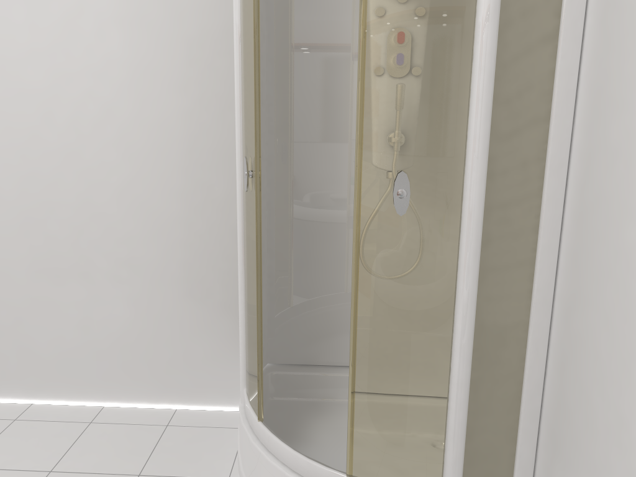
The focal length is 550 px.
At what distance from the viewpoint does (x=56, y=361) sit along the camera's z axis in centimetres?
247

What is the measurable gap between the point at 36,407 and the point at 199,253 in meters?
1.05

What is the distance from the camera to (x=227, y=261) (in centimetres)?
234

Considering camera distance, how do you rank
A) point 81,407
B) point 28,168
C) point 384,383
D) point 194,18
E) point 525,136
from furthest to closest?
point 81,407 > point 28,168 > point 194,18 > point 384,383 > point 525,136

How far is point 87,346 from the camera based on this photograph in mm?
2450

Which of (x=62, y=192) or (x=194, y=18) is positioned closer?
(x=194, y=18)

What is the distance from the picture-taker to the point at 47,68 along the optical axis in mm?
2195

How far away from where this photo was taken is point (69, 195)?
2.30 metres

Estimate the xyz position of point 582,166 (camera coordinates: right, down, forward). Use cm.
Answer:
(61, -16, 126)

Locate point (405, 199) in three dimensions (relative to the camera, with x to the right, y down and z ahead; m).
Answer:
(0.21, -0.10, 1.33)

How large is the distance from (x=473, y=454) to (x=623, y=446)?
50cm

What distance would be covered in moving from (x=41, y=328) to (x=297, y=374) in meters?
1.16

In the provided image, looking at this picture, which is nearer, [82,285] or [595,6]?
[595,6]

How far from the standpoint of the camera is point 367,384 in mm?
1479

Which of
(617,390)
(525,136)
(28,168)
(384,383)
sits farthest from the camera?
(28,168)

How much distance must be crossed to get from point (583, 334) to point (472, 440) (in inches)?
17.4

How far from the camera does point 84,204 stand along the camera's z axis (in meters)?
2.31

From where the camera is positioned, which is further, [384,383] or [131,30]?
[131,30]

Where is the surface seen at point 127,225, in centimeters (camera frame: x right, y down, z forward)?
(-80, -6, 232)

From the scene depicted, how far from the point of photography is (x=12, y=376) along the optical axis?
98.4 inches

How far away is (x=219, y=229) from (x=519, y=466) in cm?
142

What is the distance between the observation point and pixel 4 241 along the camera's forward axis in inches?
92.9

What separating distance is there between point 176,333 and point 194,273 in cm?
29
